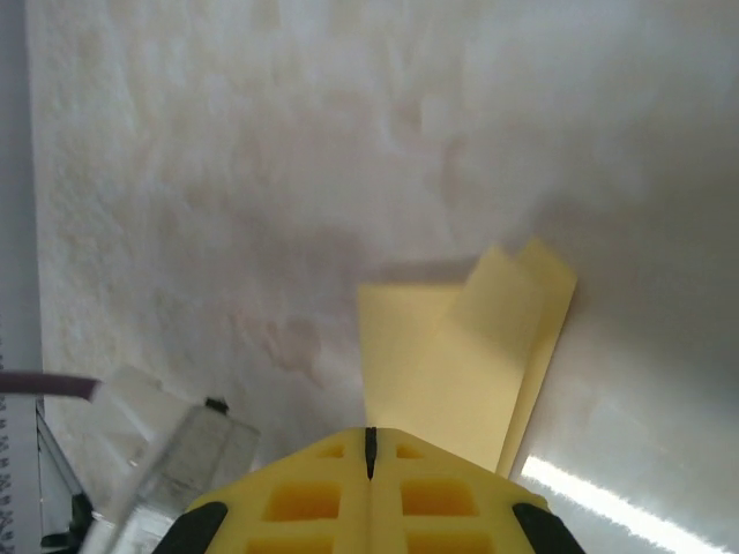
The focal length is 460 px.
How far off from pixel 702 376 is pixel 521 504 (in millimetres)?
64

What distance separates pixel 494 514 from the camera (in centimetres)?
6.1

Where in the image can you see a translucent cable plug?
[162,456]

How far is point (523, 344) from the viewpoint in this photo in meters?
0.122

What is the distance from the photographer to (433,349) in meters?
0.145

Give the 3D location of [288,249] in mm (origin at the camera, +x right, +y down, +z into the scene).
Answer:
(-36, -14, 200)

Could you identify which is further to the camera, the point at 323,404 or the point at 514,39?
the point at 323,404

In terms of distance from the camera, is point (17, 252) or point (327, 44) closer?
point (327, 44)

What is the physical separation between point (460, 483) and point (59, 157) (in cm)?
52.3

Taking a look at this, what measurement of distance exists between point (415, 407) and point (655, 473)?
0.071 meters

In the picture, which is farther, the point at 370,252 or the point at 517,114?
the point at 370,252

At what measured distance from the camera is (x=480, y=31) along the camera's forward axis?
129mm

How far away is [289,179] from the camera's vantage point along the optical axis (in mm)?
195

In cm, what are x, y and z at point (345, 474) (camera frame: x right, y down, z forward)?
(-0.4, 3.1, 7.2)

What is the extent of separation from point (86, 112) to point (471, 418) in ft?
1.341

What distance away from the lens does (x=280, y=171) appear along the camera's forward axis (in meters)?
0.199

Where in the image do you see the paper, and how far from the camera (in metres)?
(450, 369), 0.141 metres

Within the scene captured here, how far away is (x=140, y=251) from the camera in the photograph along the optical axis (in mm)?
320

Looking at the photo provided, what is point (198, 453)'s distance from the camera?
0.396 feet
